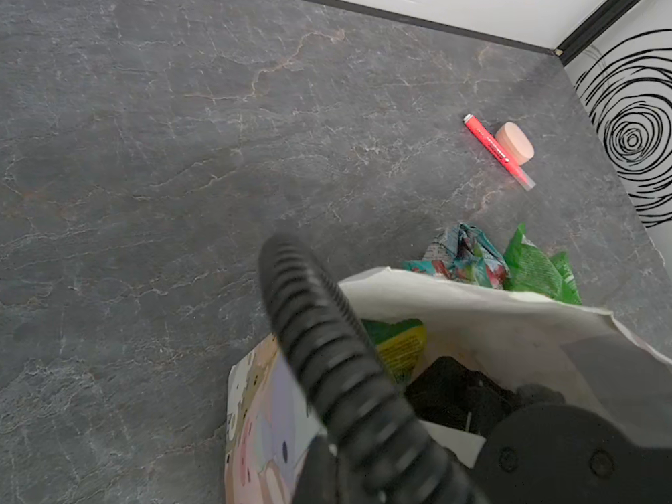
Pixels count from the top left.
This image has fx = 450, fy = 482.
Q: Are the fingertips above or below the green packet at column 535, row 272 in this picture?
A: below
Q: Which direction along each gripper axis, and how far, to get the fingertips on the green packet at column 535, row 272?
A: right 212 millimetres / down 196 millimetres / forward 333 millimetres
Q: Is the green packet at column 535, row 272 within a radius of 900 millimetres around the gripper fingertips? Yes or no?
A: yes
